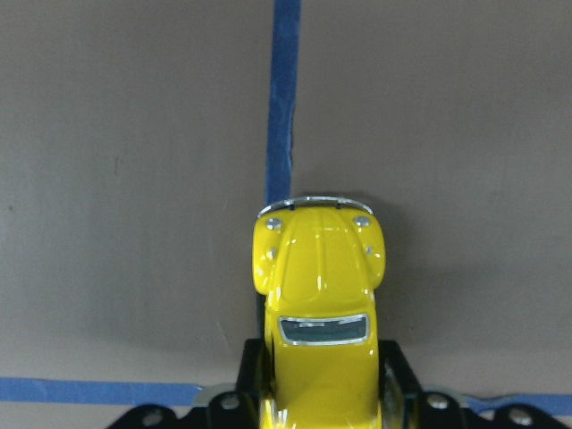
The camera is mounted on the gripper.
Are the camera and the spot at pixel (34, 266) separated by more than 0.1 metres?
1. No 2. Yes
2
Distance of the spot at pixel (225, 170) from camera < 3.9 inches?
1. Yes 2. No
2
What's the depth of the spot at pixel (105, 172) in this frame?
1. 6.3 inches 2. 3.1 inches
1
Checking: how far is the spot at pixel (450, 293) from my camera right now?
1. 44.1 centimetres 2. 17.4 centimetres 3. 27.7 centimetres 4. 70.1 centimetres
2
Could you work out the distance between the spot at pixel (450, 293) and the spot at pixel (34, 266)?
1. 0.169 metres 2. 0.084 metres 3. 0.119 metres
1
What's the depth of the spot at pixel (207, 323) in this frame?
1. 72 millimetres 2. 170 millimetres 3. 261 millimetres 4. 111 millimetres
2
